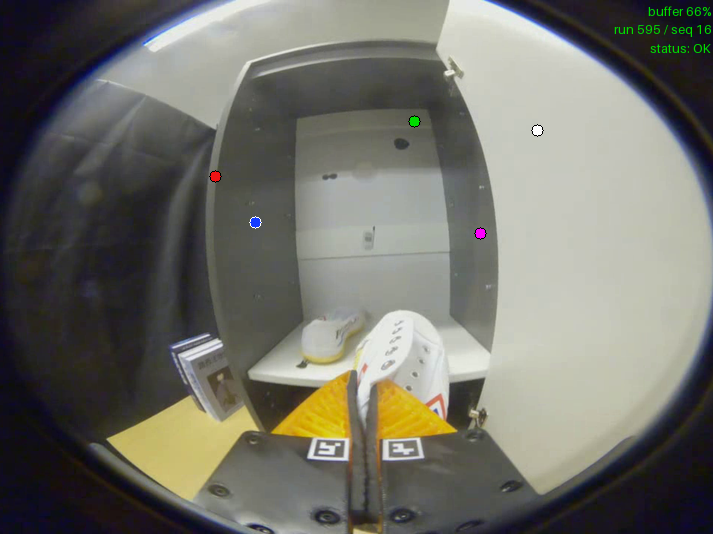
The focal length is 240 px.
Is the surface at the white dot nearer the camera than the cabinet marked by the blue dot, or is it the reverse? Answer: surface at the white dot
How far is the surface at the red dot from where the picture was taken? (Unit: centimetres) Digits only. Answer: 24.2
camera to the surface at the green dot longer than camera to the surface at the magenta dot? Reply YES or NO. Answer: YES
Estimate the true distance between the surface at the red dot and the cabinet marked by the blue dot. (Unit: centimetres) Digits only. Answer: 11.4
